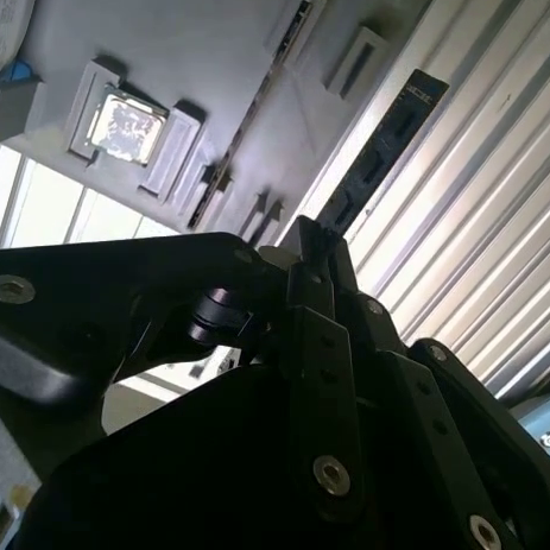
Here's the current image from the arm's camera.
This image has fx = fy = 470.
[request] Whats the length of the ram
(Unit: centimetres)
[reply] 5.3
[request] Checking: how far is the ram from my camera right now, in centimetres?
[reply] 13.6
